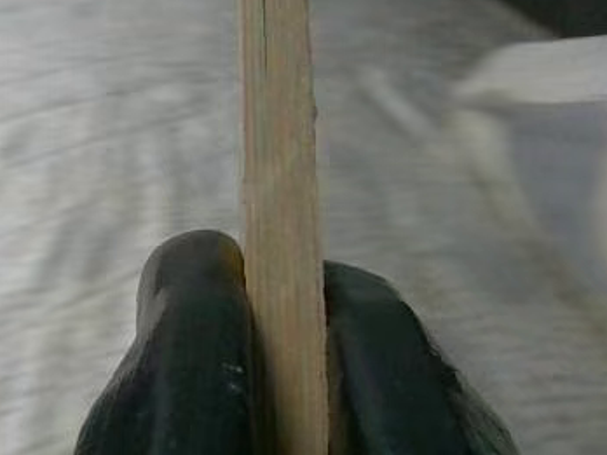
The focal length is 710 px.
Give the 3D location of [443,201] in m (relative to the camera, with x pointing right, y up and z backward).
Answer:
(0.119, 0.023, -0.631)

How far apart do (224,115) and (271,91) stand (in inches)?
26.06

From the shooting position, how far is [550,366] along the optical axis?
454 millimetres

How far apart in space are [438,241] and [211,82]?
37.1 cm

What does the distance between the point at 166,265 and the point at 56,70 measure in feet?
2.585

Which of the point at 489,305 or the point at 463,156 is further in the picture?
the point at 463,156

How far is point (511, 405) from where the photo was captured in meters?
0.420

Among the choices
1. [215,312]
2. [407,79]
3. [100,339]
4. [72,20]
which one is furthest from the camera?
[72,20]

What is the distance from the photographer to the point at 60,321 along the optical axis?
1.395ft

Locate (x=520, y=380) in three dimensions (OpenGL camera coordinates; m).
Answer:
(0.127, -0.091, -0.439)

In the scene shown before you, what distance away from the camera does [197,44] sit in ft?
3.061

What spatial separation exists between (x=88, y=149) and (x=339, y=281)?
23.44 inches

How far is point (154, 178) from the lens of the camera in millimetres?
602

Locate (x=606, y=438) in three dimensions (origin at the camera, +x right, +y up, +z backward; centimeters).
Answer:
(16.2, -11.4, -40.6)

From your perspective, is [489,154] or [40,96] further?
[40,96]

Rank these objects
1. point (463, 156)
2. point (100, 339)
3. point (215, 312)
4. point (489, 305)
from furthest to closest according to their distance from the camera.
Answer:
point (463, 156) > point (489, 305) > point (100, 339) > point (215, 312)

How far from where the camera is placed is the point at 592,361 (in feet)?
1.522

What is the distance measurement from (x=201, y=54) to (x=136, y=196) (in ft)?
1.252

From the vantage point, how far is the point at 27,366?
0.387 m

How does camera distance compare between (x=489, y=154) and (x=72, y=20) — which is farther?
(x=72, y=20)

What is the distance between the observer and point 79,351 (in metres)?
0.404

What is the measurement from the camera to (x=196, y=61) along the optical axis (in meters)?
0.878

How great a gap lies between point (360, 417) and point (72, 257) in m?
0.453
